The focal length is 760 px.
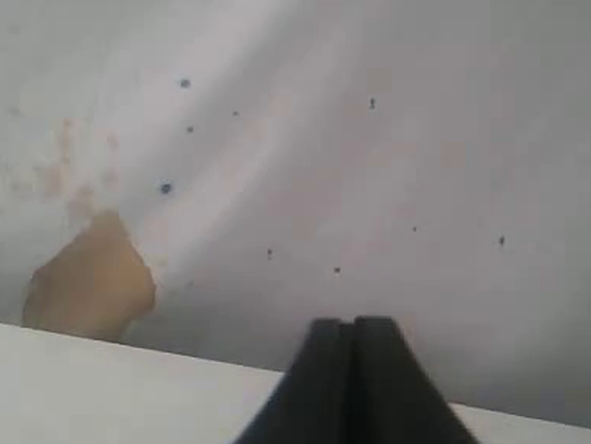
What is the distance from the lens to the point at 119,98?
0.679 meters

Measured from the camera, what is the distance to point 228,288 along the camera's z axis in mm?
782

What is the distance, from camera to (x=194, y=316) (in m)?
0.792

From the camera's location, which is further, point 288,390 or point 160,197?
point 160,197

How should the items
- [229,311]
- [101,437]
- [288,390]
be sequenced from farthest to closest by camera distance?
1. [229,311]
2. [101,437]
3. [288,390]

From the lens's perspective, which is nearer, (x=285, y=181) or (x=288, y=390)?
(x=288, y=390)

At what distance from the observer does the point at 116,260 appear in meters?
0.750

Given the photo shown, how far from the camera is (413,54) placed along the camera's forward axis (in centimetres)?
69.1

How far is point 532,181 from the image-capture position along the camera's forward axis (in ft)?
2.516

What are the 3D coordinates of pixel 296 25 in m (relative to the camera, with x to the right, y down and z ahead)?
(0.000, -0.174, 0.666)

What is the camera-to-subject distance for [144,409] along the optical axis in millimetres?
667

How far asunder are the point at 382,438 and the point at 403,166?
67.0 centimetres

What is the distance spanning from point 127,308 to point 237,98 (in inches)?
9.45

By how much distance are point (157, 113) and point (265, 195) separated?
130 millimetres

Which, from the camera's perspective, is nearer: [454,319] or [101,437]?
[101,437]

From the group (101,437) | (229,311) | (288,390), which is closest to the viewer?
(288,390)

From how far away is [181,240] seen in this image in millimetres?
752

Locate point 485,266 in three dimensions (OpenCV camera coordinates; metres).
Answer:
(0.202, 0.048, 0.808)

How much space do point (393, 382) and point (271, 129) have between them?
0.624m

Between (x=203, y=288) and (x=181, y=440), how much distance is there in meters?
0.171

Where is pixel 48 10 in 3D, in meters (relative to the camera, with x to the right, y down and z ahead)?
(-0.203, -0.175, 0.633)

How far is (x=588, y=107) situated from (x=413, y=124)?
17.8cm

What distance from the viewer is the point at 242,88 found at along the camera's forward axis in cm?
68.8
